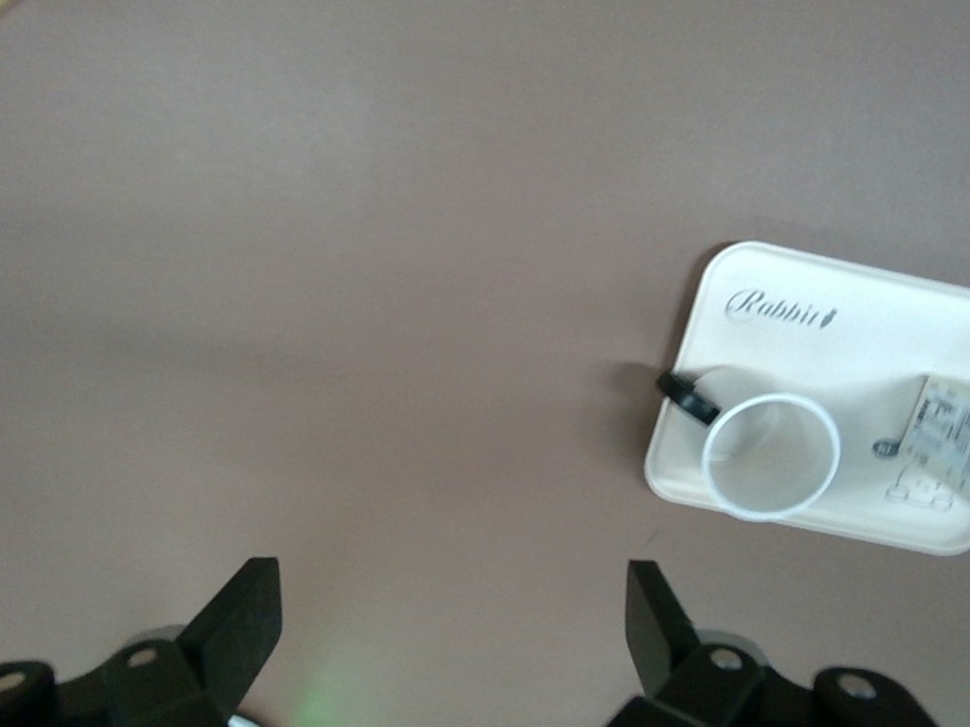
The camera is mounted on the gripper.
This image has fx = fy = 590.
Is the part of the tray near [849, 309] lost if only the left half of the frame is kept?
yes

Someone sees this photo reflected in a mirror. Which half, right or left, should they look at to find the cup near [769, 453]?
left

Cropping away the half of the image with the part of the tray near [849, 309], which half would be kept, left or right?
left

